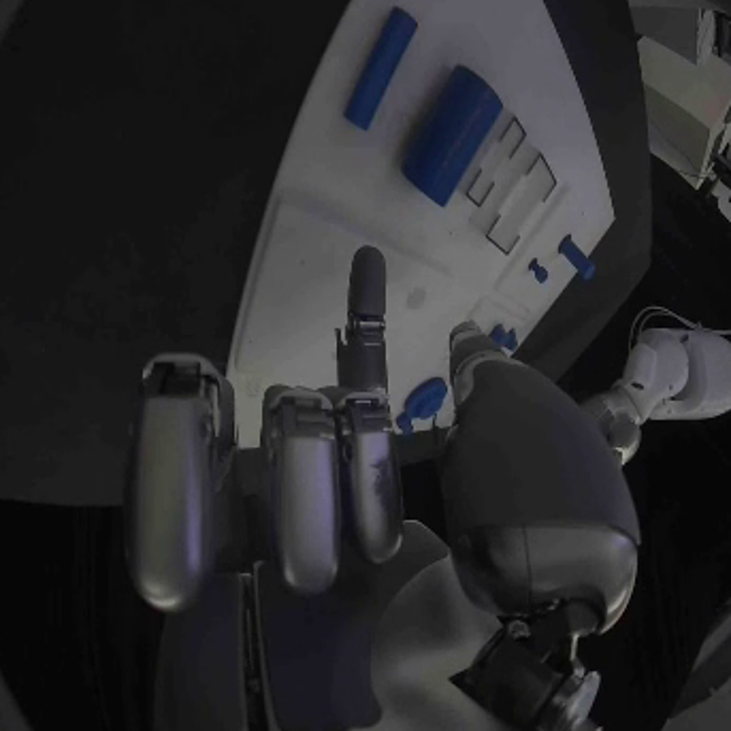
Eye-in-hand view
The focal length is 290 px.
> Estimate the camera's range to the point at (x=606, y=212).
26.3 centimetres
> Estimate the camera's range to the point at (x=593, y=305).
44.7 centimetres
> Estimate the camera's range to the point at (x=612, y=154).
20.2 centimetres
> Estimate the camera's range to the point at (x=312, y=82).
11.4 centimetres
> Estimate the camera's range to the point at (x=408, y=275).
20.5 centimetres
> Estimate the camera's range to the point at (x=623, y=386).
31.6 centimetres
